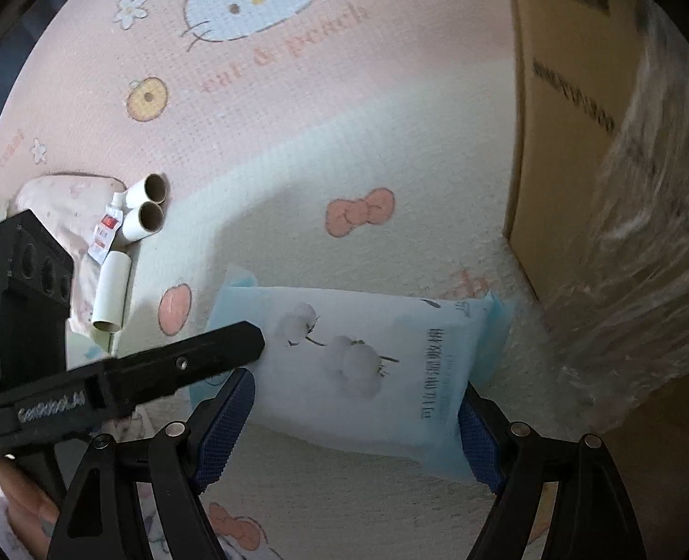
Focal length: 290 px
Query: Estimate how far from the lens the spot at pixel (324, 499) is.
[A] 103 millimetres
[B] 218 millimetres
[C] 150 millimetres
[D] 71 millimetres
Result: [C]
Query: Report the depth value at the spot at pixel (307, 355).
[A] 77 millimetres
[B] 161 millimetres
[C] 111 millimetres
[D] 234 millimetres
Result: [C]
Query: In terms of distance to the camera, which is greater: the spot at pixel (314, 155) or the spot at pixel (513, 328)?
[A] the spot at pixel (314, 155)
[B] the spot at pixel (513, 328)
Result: [A]
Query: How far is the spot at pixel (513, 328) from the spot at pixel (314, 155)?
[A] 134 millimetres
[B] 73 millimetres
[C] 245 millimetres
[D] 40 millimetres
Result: [C]
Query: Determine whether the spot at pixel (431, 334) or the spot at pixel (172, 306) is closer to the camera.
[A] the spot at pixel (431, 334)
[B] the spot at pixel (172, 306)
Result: [A]
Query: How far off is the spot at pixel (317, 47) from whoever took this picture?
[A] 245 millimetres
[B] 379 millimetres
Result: [A]
